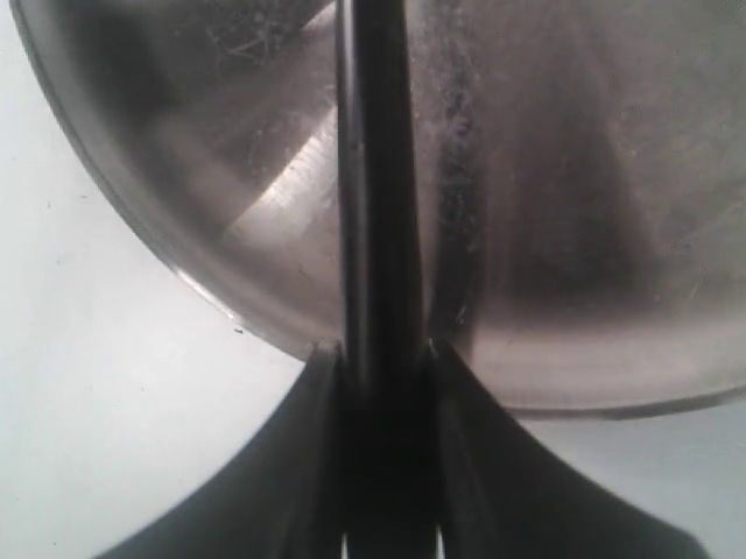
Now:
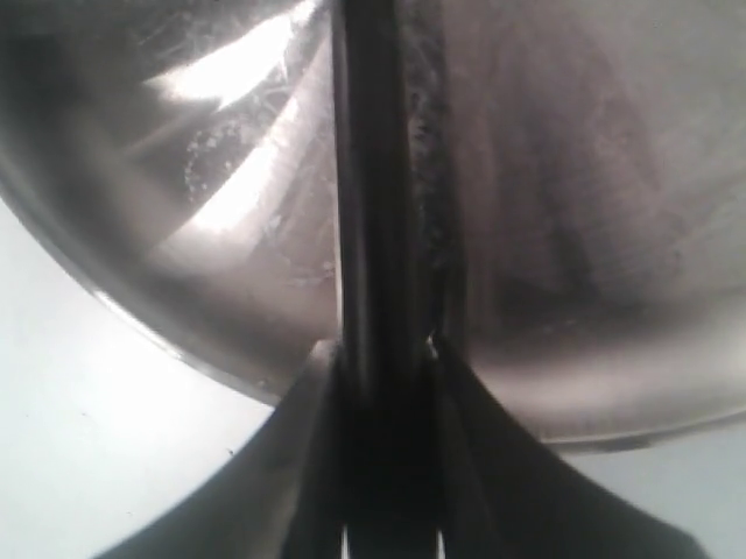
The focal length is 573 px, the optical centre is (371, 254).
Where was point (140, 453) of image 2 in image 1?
[191, 420]
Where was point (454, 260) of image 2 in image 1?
[486, 247]
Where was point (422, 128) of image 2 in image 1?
[465, 125]
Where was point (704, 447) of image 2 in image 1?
[711, 422]
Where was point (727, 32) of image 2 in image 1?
[738, 48]
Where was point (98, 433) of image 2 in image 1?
[152, 402]
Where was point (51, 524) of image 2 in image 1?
[103, 487]
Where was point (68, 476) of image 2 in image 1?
[122, 442]
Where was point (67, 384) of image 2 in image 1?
[126, 356]
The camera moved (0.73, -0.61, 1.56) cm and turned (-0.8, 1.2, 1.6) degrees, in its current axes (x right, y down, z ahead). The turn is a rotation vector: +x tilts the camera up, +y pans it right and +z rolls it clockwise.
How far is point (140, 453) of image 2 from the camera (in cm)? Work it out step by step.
Match in image 1: (191, 420)
Lens distortion: small
With the camera's turn undone = (191, 420) rotated by (0.8, -1.2, -1.6) degrees = (183, 418)
Shift in x = 183 - 140 = 43 px
Pixels from centre = 183 - 371 = -188 px
Depth = (focal length * move right - pixels from centre * move ahead) / shift = (573 * 0.73 - (-188) * 1.56) / 43 = (418.29 - (-293.28)) / 43 = 711.57 / 43 = 16.5 cm
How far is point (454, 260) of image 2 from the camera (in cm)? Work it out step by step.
Match in image 1: (486, 247)
Lens distortion: small
With the camera's turn undone = (486, 247) rotated by (0.8, -1.2, -1.6) degrees = (473, 236)
Shift in y = 236 - 260 = -24 px
Pixels from centre = 236 - 254 = -18 px
Depth = (focal length * move down - pixels from centre * move ahead) / shift = (573 * (-0.61) - (-18) * 1.56) / (-24) = (-349.53 - (-28.08)) / (-24) = -321.45 / (-24) = 13.4 cm
